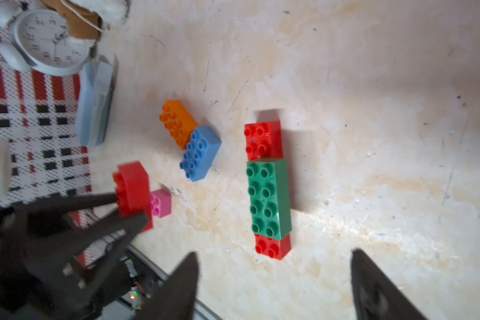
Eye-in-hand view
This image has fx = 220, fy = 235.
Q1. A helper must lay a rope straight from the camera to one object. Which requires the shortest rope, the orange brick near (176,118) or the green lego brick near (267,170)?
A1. The green lego brick

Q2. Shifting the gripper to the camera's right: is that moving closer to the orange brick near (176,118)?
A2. No

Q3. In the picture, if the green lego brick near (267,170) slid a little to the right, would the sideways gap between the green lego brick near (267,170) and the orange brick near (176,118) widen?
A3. Yes

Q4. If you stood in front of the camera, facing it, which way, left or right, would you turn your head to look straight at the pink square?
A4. Right

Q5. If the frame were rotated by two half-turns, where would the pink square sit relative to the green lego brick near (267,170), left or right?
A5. Left

